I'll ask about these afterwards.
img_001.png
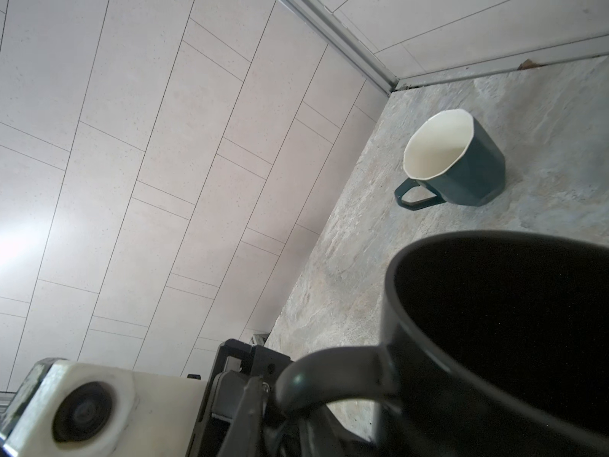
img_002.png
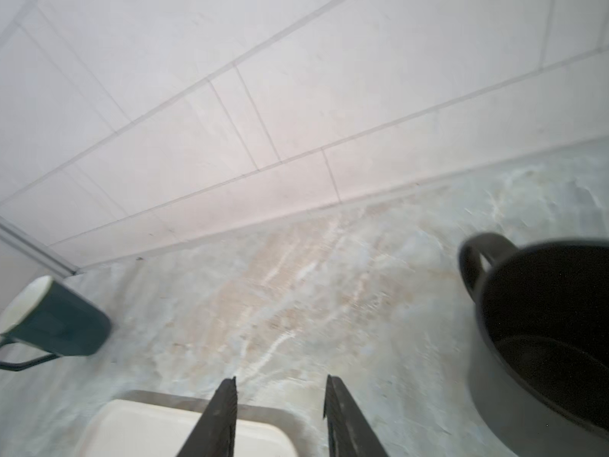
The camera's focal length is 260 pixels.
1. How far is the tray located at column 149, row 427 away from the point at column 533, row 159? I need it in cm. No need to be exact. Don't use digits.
Forty-nine centimetres.
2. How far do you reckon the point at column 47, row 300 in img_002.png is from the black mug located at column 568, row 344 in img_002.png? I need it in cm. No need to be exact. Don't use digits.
Fifty-three centimetres.
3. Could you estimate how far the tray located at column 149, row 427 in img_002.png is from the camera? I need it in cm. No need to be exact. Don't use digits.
Twenty-four centimetres.
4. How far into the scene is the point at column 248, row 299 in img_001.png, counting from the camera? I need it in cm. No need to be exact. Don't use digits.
Seventy-two centimetres.
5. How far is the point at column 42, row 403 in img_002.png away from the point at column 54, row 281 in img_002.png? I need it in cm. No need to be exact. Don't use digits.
Eighteen centimetres.
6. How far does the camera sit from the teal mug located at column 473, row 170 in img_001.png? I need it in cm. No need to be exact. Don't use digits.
Thirty-one centimetres.
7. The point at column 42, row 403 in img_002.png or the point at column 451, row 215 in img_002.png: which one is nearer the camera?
The point at column 451, row 215 in img_002.png.
